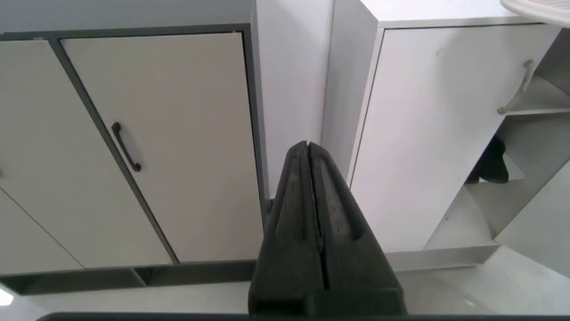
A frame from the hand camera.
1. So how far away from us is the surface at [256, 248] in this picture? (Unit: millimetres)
830 mm
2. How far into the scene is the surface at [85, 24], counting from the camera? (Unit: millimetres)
415 mm
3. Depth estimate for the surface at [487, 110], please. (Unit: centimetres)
53.2 cm
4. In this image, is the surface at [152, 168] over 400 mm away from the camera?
yep
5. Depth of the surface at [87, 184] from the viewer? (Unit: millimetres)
607 mm
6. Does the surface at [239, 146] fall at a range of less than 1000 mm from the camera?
yep
